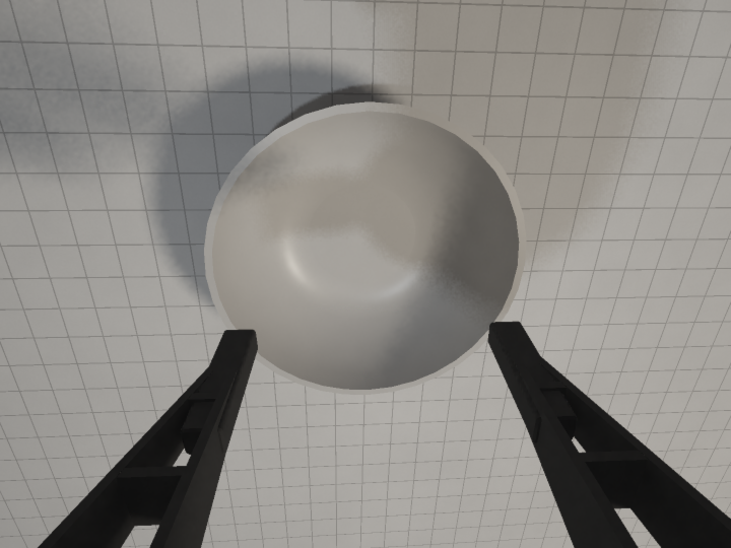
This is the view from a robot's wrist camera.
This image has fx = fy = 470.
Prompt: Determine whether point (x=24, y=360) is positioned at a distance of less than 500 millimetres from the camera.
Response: yes

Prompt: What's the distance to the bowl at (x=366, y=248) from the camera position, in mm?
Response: The bowl at (x=366, y=248) sits about 224 millimetres away.

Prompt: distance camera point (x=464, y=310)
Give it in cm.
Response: It's roughly 21.9 centimetres from the lens.

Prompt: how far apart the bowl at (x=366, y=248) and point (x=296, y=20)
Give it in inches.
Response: 3.9 inches

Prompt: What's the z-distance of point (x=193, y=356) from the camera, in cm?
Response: Around 24.9 centimetres.

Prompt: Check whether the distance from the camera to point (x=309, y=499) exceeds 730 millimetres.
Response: no

